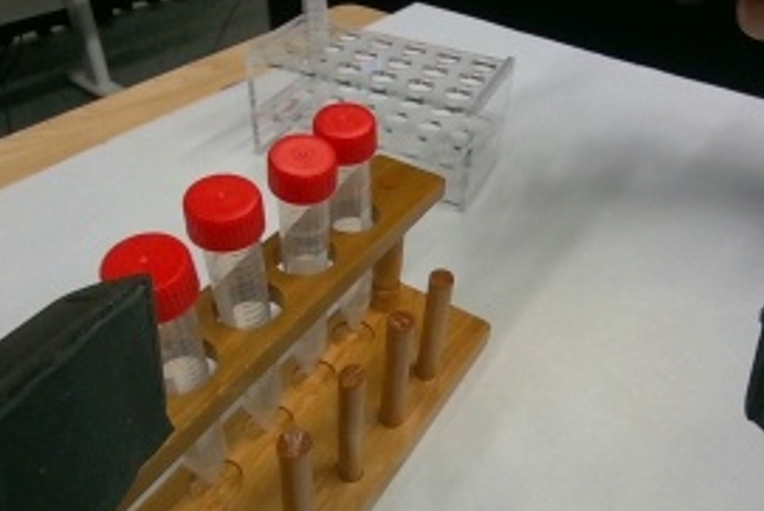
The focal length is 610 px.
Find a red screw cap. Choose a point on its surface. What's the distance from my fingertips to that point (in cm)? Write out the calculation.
Where the fingertips would meet: pixel (453, 312), depth: about 11.2 cm
Red screw cap: pixel (300, 153), depth: about 18.0 cm
Forward = object depth - fingertip depth = 18.0 - 11.2 = 6.8 cm
Right of the fingertips: about -3.9 cm
Down from the fingertips: about -4.3 cm
Straight-line distance = sqrt(forward^2 + right^2 + down^2) = sqrt(6.8^2 + (-3.9)^2 + (-4.3)^2) = 8.9 cm
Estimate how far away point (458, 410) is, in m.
0.276
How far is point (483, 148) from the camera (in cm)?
39.8
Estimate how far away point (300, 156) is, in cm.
17.9
